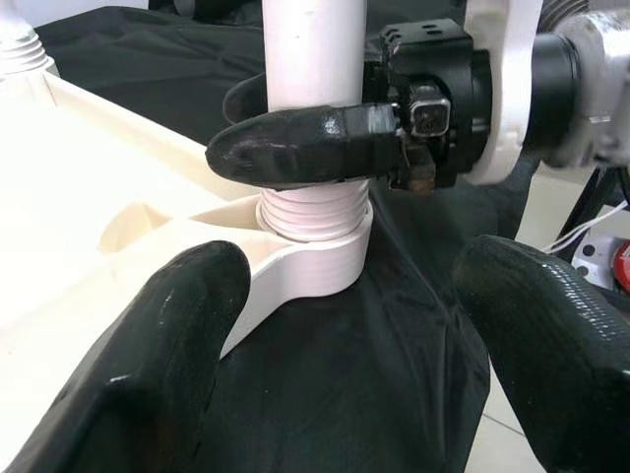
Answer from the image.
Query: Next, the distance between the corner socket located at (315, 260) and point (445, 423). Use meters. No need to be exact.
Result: 0.09 m
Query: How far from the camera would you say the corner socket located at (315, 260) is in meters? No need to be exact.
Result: 0.18 m
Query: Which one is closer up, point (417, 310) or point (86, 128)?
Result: Point (417, 310)
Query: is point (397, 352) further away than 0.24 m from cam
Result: No
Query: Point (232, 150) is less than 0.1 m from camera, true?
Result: No
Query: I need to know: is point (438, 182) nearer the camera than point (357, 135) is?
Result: No
